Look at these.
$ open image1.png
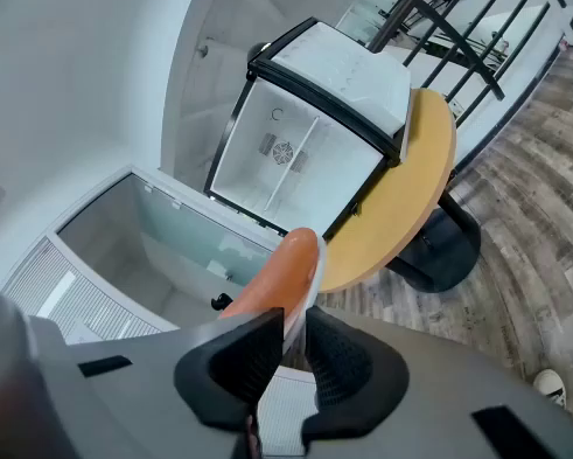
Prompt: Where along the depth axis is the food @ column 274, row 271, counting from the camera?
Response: 13 cm.

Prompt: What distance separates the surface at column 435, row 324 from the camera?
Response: 68 cm.

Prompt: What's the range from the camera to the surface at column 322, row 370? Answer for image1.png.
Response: 9 cm.

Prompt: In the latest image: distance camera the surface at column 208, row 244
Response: 187 cm.

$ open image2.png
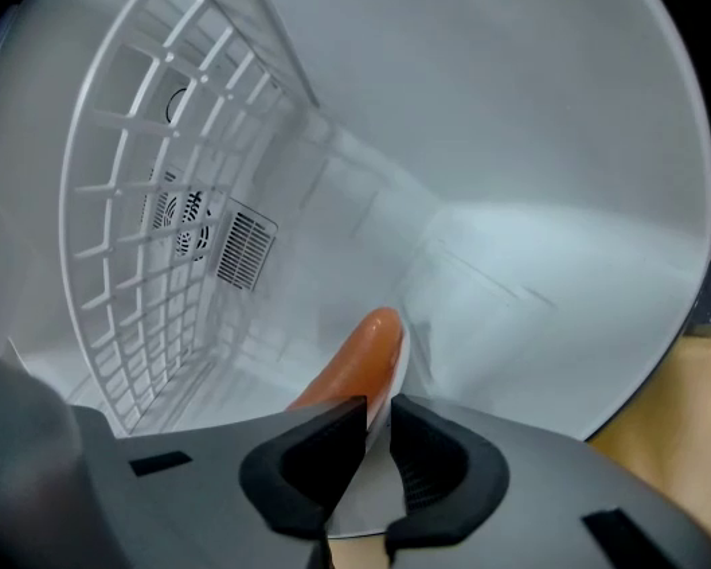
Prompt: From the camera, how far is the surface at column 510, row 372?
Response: 7 cm.

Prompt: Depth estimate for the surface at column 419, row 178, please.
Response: 18 cm.

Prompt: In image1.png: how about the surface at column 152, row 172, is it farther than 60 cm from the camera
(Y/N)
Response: Y.

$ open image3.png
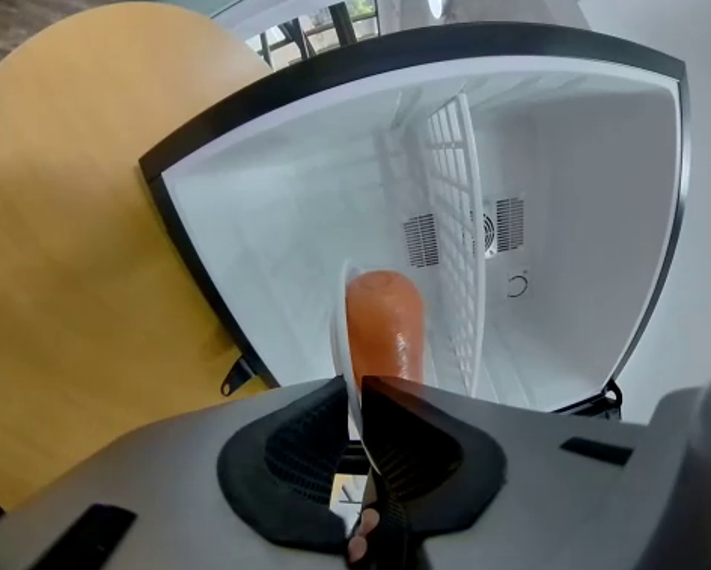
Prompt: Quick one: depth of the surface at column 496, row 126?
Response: 24 cm.

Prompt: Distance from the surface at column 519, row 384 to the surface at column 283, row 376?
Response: 32 cm.

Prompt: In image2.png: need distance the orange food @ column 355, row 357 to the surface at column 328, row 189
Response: 17 cm.

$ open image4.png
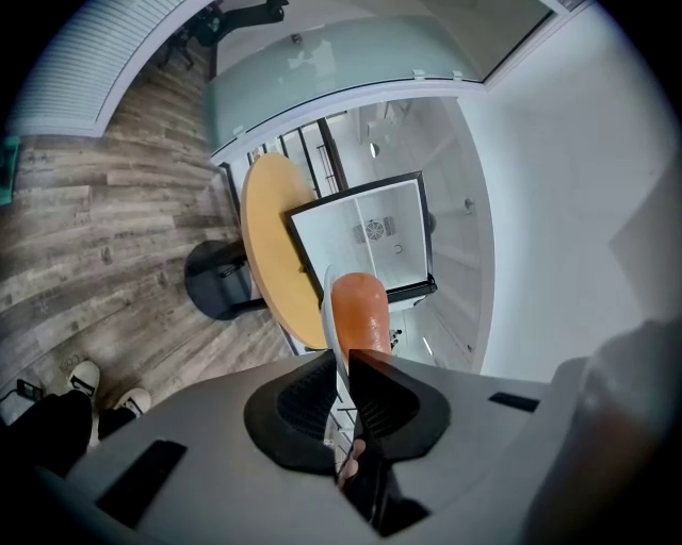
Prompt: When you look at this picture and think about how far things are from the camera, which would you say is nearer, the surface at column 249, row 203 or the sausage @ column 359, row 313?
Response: The sausage @ column 359, row 313.

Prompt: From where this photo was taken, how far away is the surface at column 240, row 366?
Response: 91 cm.

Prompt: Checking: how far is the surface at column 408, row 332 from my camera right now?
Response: 504 cm.

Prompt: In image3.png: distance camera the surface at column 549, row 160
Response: 24 cm.

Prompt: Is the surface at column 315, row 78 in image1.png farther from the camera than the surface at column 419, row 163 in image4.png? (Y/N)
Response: N.

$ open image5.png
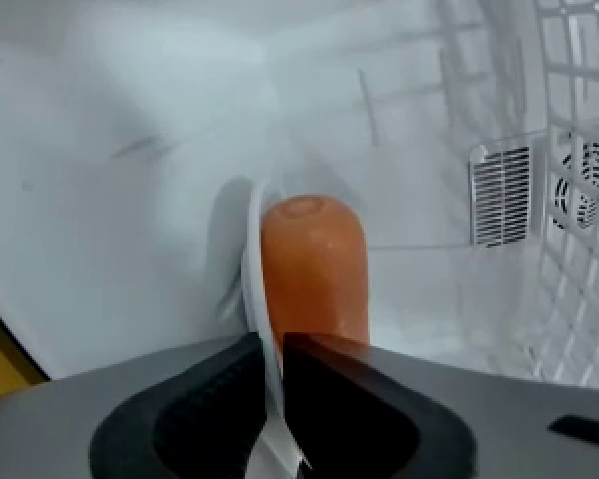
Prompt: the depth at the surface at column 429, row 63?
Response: 18 cm.

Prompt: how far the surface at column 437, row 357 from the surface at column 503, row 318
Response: 8 cm.

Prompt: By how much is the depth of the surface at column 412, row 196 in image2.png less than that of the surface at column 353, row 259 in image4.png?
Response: 61 cm.

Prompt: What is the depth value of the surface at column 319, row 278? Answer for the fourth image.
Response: 62 cm.

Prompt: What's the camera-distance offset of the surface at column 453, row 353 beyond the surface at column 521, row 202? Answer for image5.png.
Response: 9 cm.

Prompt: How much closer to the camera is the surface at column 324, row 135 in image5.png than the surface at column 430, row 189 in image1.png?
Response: 8 cm.

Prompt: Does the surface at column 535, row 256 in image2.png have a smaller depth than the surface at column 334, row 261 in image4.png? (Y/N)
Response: Y.

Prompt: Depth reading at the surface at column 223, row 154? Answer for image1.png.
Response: 50 cm.

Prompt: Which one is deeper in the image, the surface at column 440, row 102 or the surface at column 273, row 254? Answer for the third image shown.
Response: The surface at column 273, row 254.

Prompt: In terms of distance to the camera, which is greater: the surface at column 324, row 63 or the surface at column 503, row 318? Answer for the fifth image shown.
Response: The surface at column 503, row 318.

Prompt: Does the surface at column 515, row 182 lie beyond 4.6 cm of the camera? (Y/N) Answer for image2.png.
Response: Y.

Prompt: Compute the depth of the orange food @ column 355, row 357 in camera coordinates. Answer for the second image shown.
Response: 13 cm.

